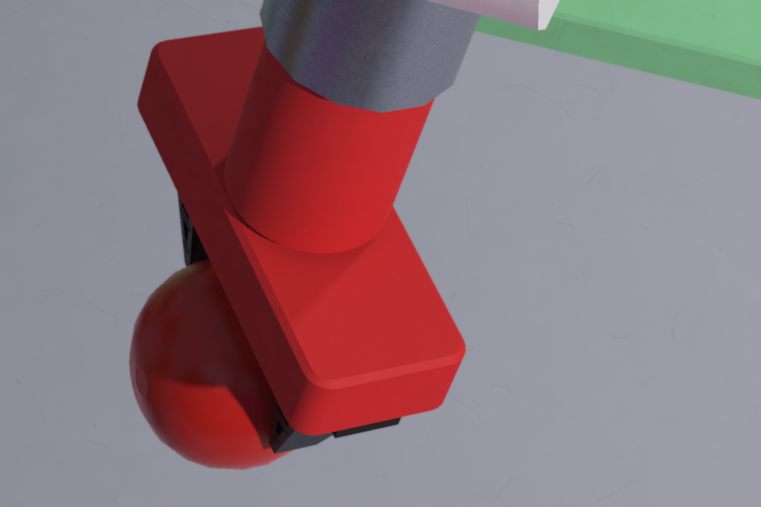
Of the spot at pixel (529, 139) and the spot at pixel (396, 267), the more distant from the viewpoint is the spot at pixel (529, 139).
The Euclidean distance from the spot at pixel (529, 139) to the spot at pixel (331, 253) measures 4.9 feet.
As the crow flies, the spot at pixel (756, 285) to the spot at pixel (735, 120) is 0.5 feet.
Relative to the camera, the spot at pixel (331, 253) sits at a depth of 2.7 feet.
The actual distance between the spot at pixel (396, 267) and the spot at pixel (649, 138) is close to 5.0 feet.
